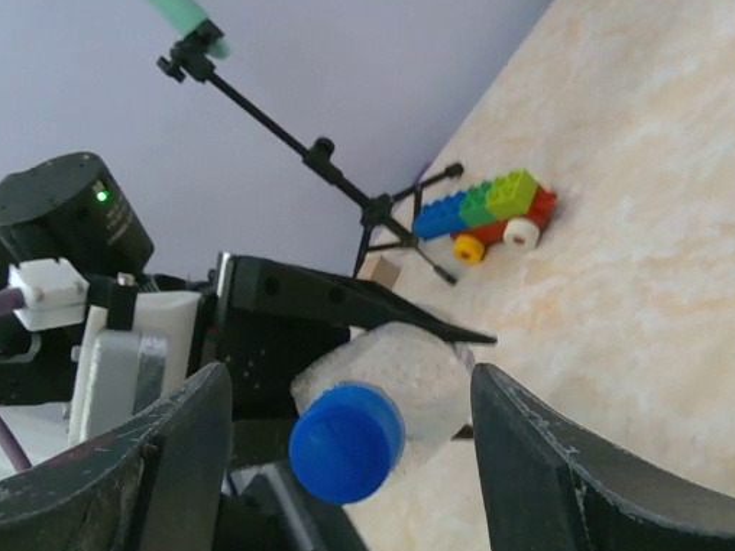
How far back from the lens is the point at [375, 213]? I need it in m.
0.641m
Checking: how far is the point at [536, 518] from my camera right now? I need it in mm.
94mm
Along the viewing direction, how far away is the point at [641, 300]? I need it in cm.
38.9cm
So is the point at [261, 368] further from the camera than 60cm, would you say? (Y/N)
N
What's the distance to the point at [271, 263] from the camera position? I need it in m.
0.250m
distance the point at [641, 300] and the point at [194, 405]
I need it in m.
0.343m
